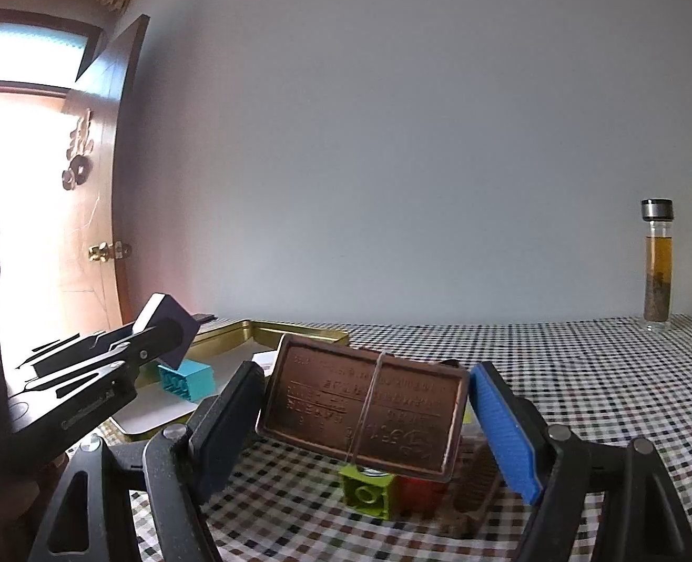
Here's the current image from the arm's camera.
Does the spot at (185, 362) lie beyond 20 centimeters of the camera? (yes/no) Yes
Tell me the distance between the spot at (439, 105) and the spot at (443, 511). Use cm. Around 61.5 centimeters
Is the spot at (179, 381) farther from the camera than the spot at (439, 105), or is it the other way around? The spot at (439, 105)
At what distance from the camera does the spot at (438, 390) appear? Use cm. Around 10.4 centimeters
Please identify which of the spot at (470, 204) and the spot at (443, 511) is nearest the camera. The spot at (443, 511)
If I drew a straight line from the spot at (447, 443) to the spot at (185, 362), how long would it be? Use cm. Around 33.7 centimeters
